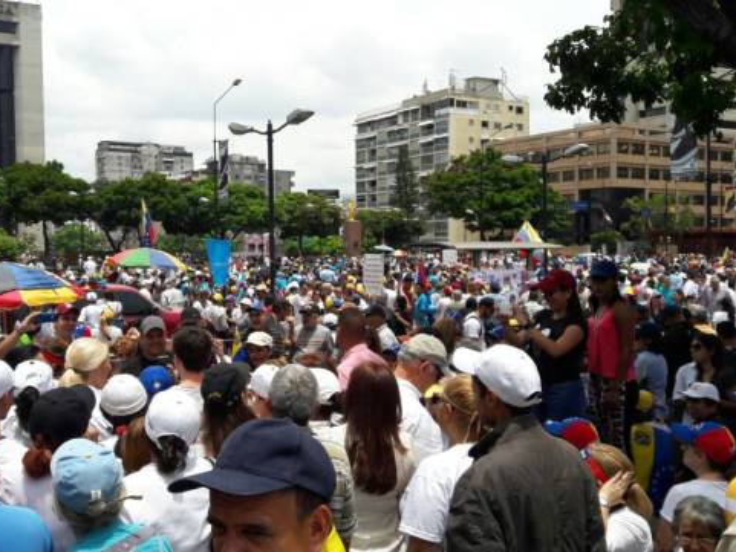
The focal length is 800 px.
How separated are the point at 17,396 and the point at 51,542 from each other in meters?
2.32

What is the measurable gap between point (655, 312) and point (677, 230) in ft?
224

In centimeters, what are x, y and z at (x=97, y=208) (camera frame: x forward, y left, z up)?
(6923, 2373, 590)

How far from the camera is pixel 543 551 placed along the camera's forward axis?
2.75m

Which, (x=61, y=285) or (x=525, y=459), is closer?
(x=525, y=459)

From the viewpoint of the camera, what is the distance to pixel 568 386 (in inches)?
241

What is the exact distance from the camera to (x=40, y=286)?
29.8ft

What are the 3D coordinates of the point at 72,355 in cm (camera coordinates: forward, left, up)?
(584, 219, -59)

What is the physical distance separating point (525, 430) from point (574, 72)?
8955mm

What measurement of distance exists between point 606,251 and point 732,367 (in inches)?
2785

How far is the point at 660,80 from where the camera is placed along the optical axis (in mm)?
10980

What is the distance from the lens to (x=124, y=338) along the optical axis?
9.06m

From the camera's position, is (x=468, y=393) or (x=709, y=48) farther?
(x=709, y=48)

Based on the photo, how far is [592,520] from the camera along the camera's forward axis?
292 cm

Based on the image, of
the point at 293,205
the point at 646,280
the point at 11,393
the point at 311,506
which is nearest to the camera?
the point at 311,506

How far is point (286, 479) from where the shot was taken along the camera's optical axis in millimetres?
1922

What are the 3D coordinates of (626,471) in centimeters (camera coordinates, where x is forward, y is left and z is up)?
(388, -122, -93)

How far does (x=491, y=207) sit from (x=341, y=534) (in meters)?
62.4

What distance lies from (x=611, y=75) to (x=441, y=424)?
7.99 m

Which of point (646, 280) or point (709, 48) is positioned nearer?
point (709, 48)

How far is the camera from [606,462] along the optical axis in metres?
3.99

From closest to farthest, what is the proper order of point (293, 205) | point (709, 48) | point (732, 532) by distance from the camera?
1. point (732, 532)
2. point (709, 48)
3. point (293, 205)

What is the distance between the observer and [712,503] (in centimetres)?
389
